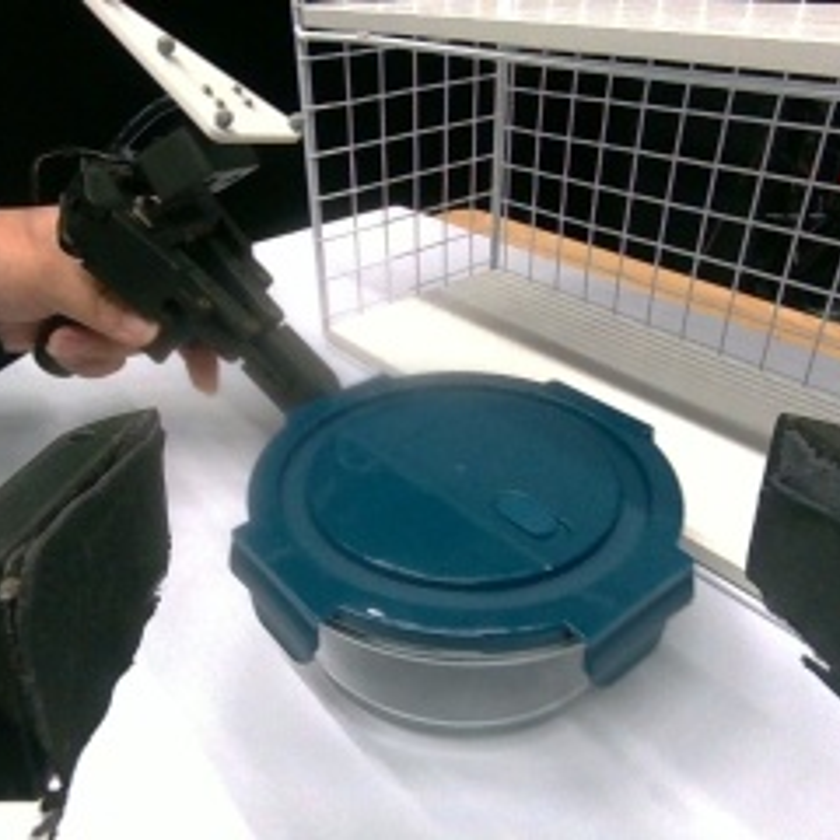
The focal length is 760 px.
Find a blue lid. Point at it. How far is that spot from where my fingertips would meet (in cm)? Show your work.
Where the fingertips would meet: pixel (443, 463), depth ≈ 11.2 cm
Blue lid: pixel (463, 526), depth ≈ 23.9 cm
Ahead = object depth - fingertip depth = 23.9 - 11.2 = 12.7 cm
Right of the fingertips ≈ 1.6 cm
Down from the fingertips ≈ 2.7 cm
Straight-line distance = √(ahead² + right² + down²) = √(12.7² + 1.6² + 2.7²) = 13.1 cm
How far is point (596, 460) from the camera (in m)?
0.27
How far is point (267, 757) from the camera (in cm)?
25.0
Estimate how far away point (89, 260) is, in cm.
30.1
